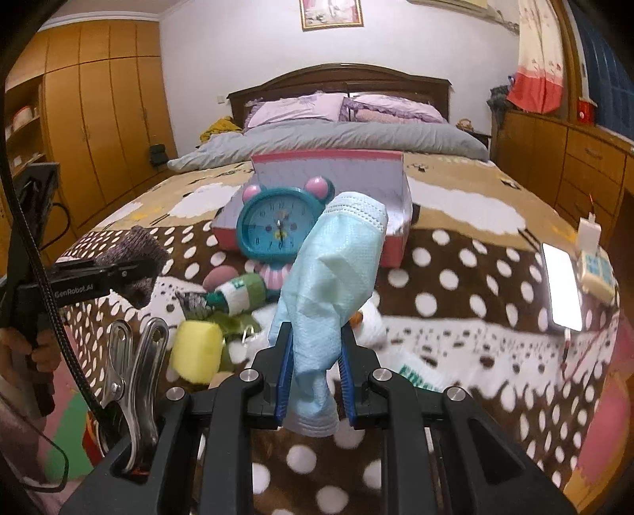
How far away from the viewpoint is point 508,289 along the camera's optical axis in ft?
0.806

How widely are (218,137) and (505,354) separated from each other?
1.749 metres

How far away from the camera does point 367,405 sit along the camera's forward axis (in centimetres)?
6.7

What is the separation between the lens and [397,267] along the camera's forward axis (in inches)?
11.51

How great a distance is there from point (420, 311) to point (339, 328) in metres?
0.163

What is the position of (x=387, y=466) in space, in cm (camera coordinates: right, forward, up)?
(1.8, 4.4, -5.0)

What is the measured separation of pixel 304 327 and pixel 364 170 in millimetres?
331

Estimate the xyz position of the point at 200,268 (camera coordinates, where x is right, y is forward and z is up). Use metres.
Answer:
(-0.177, 0.341, -0.003)

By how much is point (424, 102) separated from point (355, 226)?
90.42 inches

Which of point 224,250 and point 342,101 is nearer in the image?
point 224,250

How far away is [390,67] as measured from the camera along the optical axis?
154.3 cm

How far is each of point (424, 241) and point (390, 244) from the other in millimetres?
78

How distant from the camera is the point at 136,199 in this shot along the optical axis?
0.878 m

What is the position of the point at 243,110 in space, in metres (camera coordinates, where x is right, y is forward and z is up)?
(-0.738, 2.009, 1.563)

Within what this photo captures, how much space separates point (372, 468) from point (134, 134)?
2.874 metres

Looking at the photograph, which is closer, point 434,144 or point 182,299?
point 182,299

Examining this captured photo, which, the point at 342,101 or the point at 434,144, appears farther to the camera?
the point at 342,101

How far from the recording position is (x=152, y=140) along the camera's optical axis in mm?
1948

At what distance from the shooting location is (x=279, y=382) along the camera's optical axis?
7.6 centimetres

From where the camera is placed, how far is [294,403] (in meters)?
0.108

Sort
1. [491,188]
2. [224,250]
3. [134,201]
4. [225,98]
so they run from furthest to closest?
[225,98], [134,201], [491,188], [224,250]

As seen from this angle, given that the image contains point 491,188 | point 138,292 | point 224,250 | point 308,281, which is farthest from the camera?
point 491,188

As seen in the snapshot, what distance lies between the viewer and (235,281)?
24.9 centimetres
